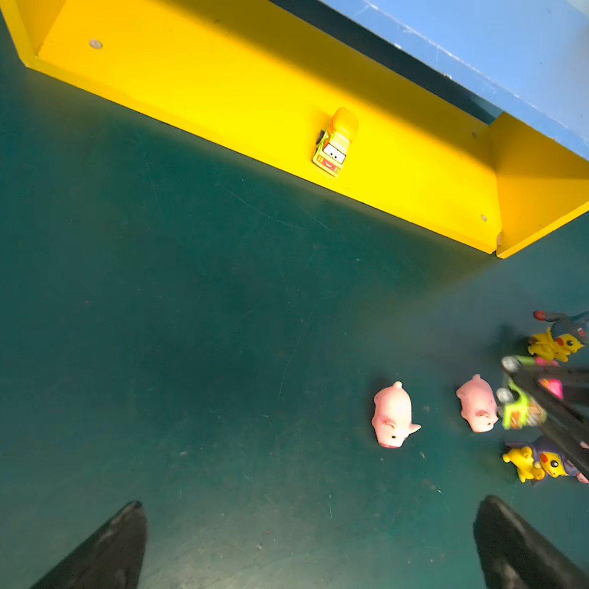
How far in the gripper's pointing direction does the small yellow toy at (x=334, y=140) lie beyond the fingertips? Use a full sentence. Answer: In the pointing direction, the distance still to close between the jaws and the small yellow toy at (x=334, y=140) is 27.2 cm.
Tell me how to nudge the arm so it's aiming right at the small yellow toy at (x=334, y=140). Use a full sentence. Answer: To point right at the small yellow toy at (x=334, y=140), I need to shift 2.2 cm right and 8.9 cm up.
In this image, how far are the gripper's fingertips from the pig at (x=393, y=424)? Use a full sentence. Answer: From the fingertips, the distance to the pig at (x=393, y=424) comes to 17.8 cm.
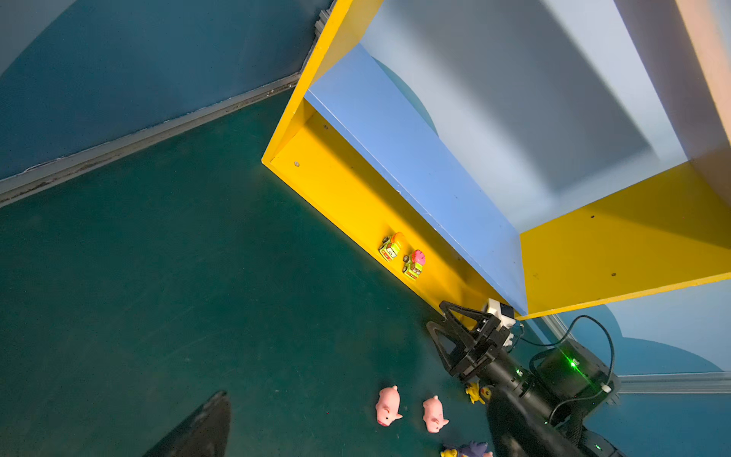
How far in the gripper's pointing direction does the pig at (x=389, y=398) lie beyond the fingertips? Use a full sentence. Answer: In the pointing direction, the distance still to close between the jaws and the pig at (x=389, y=398) is 17.1 cm.
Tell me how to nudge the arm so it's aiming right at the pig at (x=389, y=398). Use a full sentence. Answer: To point right at the pig at (x=389, y=398), I need to shift 4.1 cm right and 25.3 cm down.
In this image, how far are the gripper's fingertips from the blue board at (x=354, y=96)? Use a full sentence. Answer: From the fingertips, the distance to the blue board at (x=354, y=96) comes to 35.4 cm.
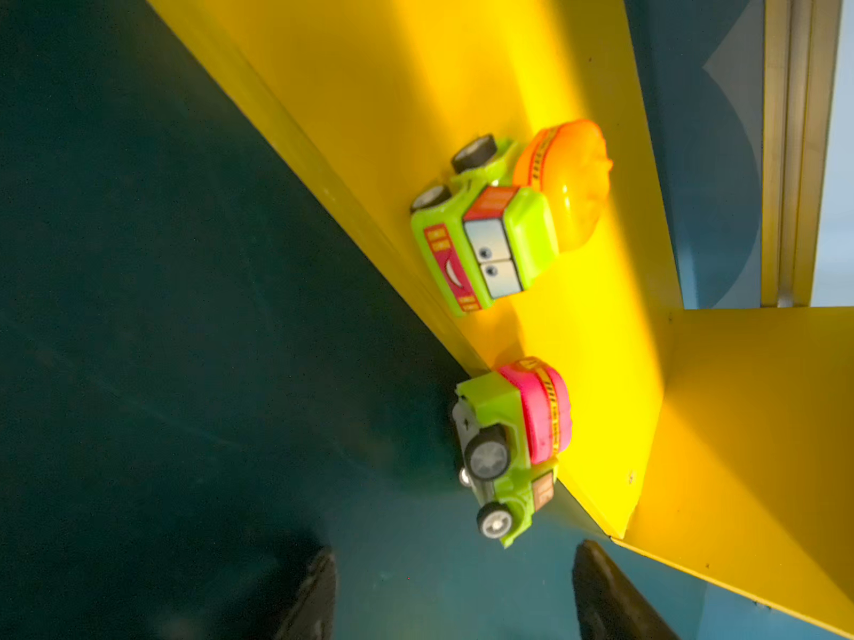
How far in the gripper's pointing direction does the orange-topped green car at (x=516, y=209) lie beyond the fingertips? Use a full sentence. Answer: In the pointing direction, the distance still to close between the jaws and the orange-topped green car at (x=516, y=209) is 1.8 cm.
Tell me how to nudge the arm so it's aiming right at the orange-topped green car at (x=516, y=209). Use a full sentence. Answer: To point right at the orange-topped green car at (x=516, y=209), I need to shift 1.3 cm right and 7.8 cm up.
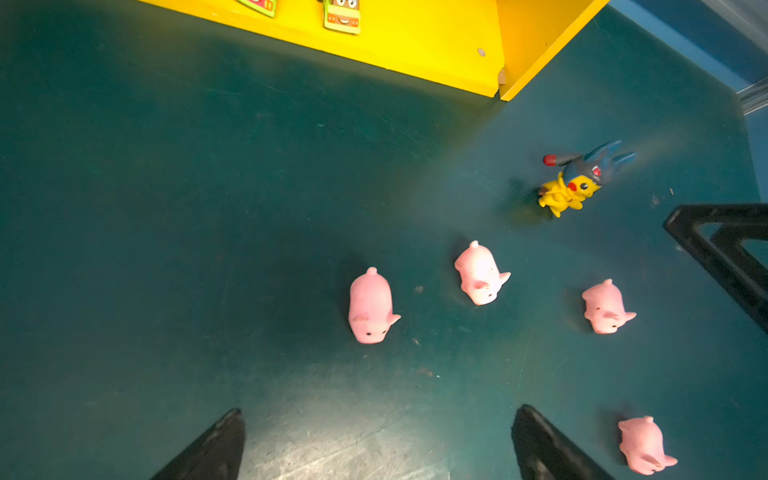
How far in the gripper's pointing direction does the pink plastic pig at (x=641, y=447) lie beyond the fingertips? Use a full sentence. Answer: In the pointing direction, the distance still to close between the jaws and the pink plastic pig at (x=641, y=447) is 8.1 cm.
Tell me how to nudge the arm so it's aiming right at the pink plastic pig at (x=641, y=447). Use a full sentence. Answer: To point right at the pink plastic pig at (x=641, y=447), I need to shift 23.6 cm right and 15.9 cm down.
